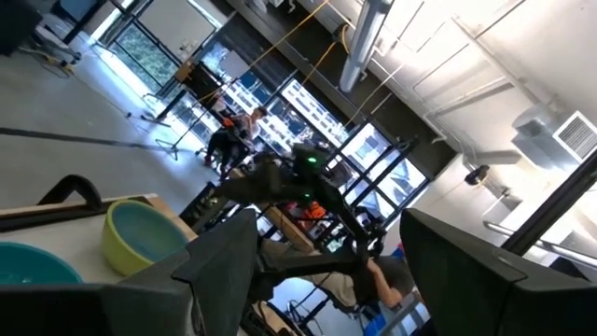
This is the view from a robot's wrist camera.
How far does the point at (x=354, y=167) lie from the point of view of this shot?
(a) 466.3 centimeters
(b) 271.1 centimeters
(a)
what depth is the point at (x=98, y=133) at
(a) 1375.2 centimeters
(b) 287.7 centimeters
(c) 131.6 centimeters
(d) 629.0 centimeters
(b)
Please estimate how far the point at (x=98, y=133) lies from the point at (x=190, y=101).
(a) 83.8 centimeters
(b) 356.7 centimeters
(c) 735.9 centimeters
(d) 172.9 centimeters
(d)
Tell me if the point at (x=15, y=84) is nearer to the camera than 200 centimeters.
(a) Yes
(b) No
(b)
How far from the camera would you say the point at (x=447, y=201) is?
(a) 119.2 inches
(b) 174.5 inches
(b)
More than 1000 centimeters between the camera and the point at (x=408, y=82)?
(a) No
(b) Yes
(a)
